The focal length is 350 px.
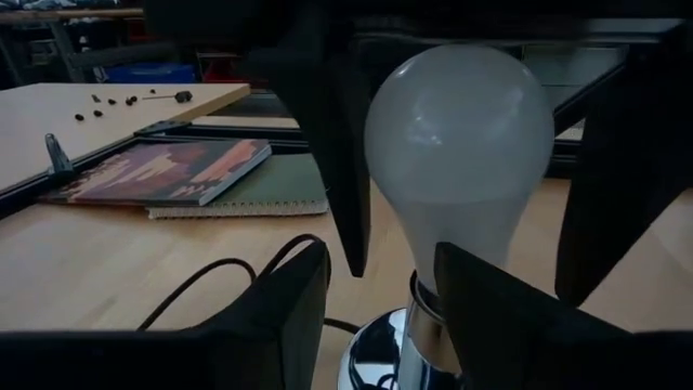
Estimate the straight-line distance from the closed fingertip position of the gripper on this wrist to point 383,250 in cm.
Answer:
17.1

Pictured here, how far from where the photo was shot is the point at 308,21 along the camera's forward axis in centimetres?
9.9

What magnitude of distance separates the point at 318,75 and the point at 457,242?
64 millimetres

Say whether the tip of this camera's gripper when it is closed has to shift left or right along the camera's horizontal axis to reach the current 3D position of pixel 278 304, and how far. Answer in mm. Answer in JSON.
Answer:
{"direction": "left", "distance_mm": 24}

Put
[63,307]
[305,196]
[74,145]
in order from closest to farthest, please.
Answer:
[63,307]
[305,196]
[74,145]

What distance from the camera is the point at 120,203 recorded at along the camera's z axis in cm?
34.6

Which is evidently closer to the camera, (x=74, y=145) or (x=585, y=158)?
(x=585, y=158)

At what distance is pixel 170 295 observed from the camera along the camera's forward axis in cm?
24.2

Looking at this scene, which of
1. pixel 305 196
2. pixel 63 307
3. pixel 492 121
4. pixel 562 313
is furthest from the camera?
pixel 305 196

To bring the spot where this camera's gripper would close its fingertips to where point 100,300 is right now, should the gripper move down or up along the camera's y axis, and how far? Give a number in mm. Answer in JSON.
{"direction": "down", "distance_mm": 54}

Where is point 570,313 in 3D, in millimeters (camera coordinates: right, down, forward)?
(41, 21, 64)

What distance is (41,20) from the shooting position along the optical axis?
2.526m

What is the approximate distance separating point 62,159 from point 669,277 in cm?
59.7

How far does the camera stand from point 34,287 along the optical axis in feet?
0.851

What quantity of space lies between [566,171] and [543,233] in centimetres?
11.5

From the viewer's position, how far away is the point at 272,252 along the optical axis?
0.930 ft

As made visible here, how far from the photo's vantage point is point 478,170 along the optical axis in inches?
3.61

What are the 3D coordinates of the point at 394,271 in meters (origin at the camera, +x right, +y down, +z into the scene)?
(0.033, 0.054, 0.257)

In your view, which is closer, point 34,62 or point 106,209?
point 106,209

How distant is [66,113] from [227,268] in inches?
27.33

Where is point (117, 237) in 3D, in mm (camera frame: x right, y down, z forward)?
(-208, 36, 311)

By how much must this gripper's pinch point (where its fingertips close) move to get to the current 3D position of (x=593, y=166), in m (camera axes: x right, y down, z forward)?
(0.073, -0.030, 0.008)

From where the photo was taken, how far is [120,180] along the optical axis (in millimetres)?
387

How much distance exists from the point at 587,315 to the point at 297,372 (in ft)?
0.184

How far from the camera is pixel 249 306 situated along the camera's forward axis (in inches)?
2.63

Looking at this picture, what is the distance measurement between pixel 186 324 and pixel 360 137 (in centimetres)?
18.3

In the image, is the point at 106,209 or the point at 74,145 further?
the point at 74,145
